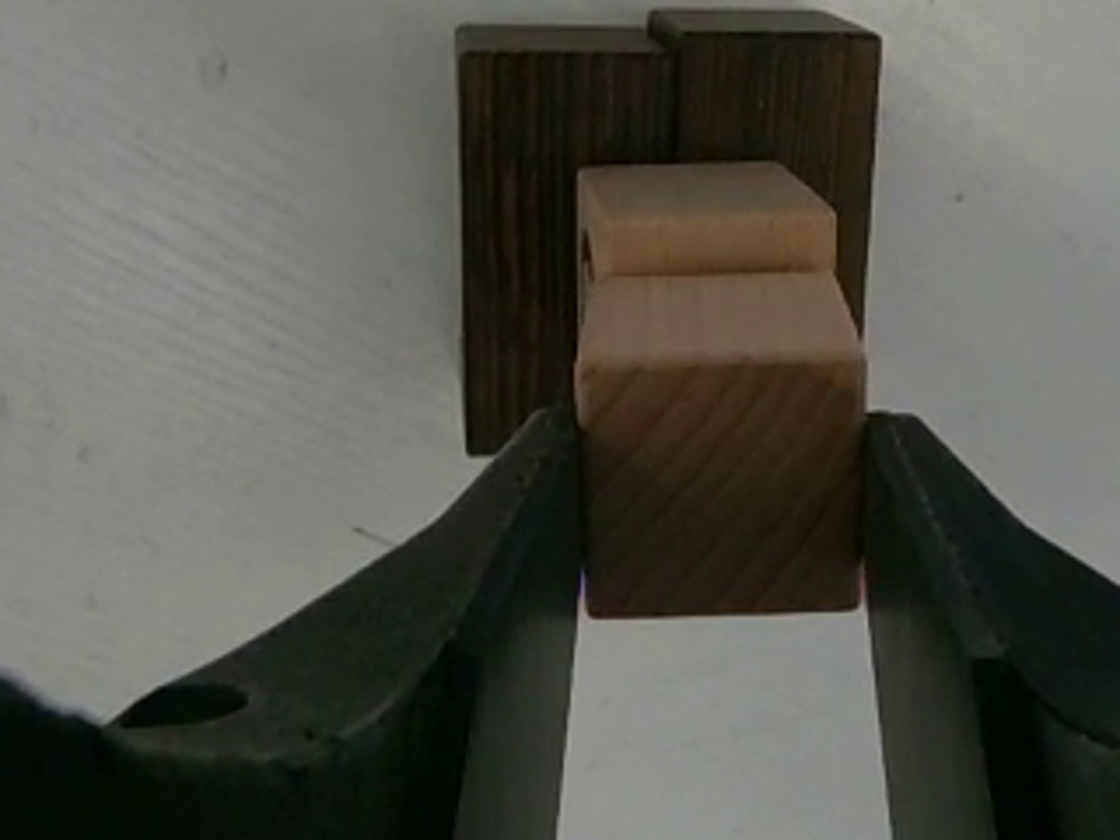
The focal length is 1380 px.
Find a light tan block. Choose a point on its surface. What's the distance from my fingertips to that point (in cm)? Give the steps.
Where the fingertips would meet: at (732, 408), depth ≈ 14.9 cm
Light tan block: at (722, 379), depth ≈ 13.6 cm
Forward = object depth - fingertip depth = 13.6 - 14.9 = -1.3 cm
Right of the fingertips ≈ -0.1 cm
Down from the fingertips ≈ -0.4 cm
Distance = √(forward² + right² + down²) = √((-1.3)² + (-0.1)² + (-0.4)²) = 1.4 cm
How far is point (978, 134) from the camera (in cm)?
23.4
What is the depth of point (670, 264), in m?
0.161
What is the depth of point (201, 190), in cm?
21.0
